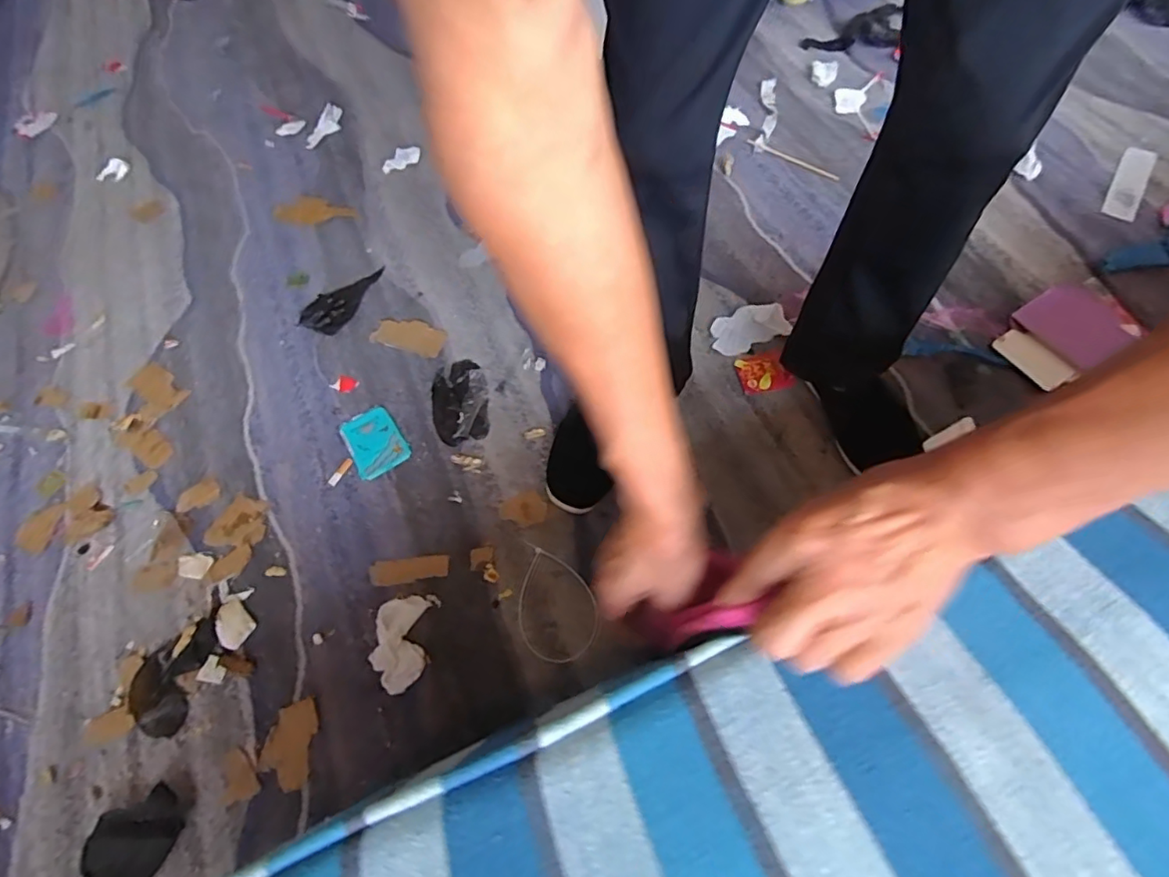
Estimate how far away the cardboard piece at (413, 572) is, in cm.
73.3
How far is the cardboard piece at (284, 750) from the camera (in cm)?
62.8
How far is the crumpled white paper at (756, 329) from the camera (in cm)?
86.8
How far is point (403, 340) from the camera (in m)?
0.91
